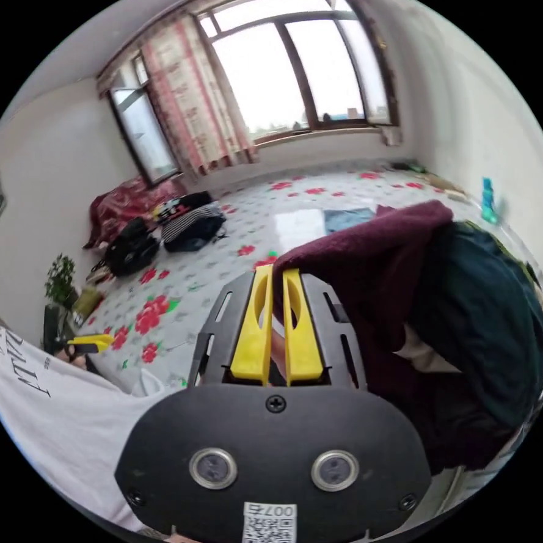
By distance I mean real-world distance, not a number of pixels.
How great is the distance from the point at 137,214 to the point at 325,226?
7.437 ft

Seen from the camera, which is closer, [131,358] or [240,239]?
[131,358]

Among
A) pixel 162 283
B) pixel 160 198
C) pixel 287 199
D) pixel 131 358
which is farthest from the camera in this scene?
pixel 160 198

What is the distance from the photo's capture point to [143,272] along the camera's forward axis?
120.7 centimetres

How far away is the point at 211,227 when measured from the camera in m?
1.22

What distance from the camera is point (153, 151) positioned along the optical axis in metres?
1.85

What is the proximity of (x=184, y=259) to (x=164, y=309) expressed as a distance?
0.45m

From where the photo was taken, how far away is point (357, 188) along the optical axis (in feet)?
4.32

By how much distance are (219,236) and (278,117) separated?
1951 mm

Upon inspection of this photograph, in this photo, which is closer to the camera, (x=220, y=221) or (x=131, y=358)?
(x=131, y=358)

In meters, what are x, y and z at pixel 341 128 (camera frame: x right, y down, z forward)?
(0.926, -1.879, 1.675)

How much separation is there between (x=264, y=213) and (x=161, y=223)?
32.86 inches

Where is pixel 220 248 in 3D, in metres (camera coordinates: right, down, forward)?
(-0.349, -0.158, 1.123)

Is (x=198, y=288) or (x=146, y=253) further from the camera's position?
(x=146, y=253)

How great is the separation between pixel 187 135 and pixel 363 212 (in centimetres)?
235.1

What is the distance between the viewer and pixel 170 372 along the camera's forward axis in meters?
0.54

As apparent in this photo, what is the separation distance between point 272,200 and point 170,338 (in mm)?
1379

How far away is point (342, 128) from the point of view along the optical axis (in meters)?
1.67

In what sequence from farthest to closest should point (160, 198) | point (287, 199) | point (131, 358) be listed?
point (160, 198) > point (287, 199) > point (131, 358)

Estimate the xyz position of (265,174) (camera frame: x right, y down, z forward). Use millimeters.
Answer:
(-82, -1349, 2156)

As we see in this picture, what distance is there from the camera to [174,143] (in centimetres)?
179.1

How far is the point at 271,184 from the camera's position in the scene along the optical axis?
1.89m

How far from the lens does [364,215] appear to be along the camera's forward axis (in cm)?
98.0
